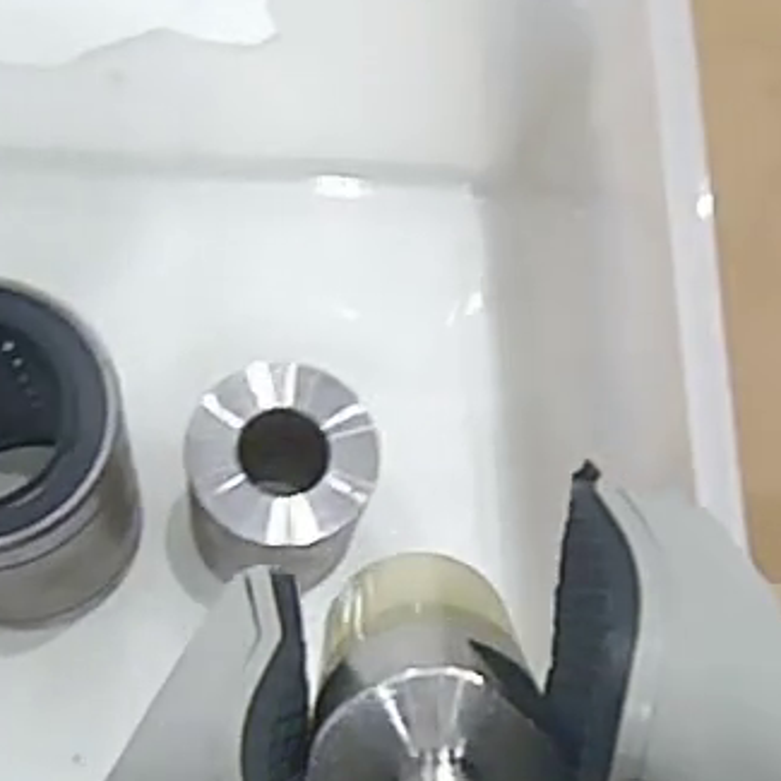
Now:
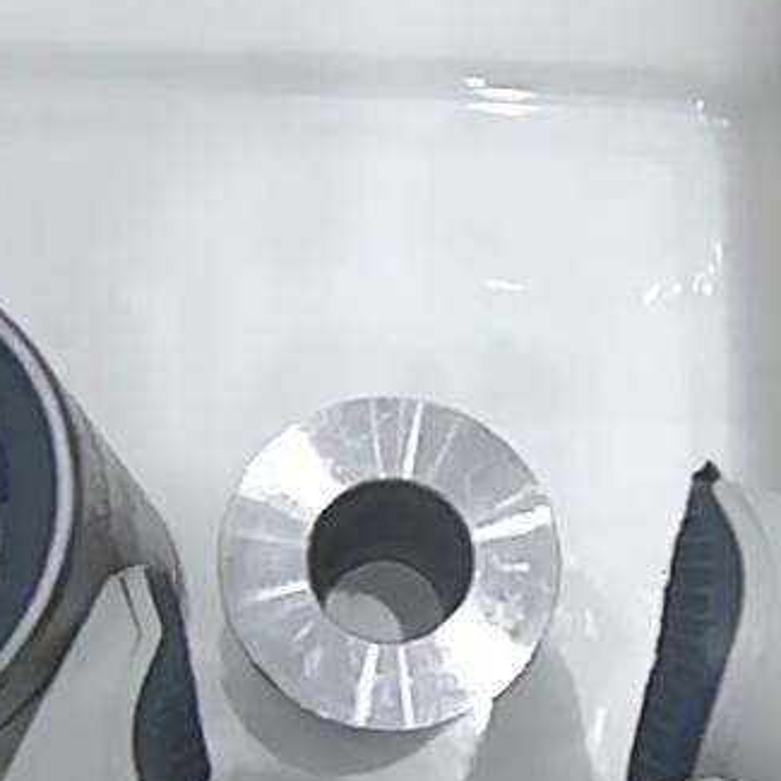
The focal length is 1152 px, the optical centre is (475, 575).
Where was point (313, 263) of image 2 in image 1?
[216, 290]
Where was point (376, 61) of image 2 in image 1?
[254, 158]
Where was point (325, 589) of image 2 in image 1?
[247, 470]
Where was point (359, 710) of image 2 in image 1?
[270, 535]
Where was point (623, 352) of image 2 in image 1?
[422, 346]
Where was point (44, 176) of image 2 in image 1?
[31, 233]
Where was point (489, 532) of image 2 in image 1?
[337, 435]
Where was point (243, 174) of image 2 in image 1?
[167, 232]
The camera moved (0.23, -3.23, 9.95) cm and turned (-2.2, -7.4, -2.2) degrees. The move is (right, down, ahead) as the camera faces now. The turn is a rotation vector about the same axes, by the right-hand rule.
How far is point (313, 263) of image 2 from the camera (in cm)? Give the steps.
Match in image 1: (216, 290)
Lens distortion: small
Corrected for the turn = (216, 290) rotated by (2.2, 7.4, 2.2) degrees = (379, 242)
Parallax in x = 379 - 313 = 66 px
Pixels from centre = 379 - 475 = -96 px
Depth = (focal length * move right - pixels from centre * move ahead) / parallax = (1152 * 0.23 - (-96) * 9.95) / 66 = (264.96 - (-955.2)) / 66 = 1220.16 / 66 = 18.5 cm
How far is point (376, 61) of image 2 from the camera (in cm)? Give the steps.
Match in image 1: (254, 158)
Lens distortion: small
Corrected for the turn = (254, 158) rotated by (2.2, 7.4, 2.2) degrees = (420, 109)
Parallax in y = 109 - 61 = 48 px
Pixels from centre = 109 - 575 = -466 px
Depth = (focal length * move down - pixels from centre * move ahead) / parallax = (1152 * (-3.23) - (-466) * 9.95) / 48 = (-3720.96 - (-4636.7)) / 48 = 915.74 / 48 = 19.1 cm
